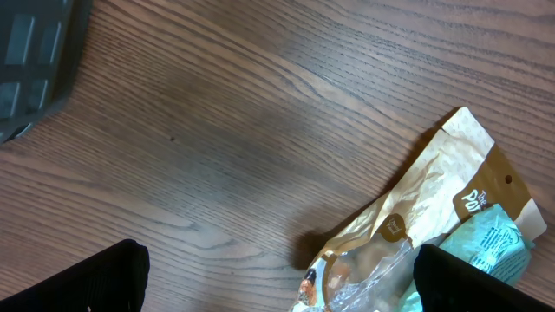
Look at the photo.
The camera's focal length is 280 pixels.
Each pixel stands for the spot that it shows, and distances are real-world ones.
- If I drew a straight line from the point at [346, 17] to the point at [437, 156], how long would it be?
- about 12.8 centimeters
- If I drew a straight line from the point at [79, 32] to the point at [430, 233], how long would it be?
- about 31.1 centimeters
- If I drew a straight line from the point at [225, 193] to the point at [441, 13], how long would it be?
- about 22.2 centimeters
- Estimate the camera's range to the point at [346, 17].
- about 20.9 centimeters
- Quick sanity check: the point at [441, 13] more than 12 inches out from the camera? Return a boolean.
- false
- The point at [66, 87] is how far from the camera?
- about 21.6 centimeters
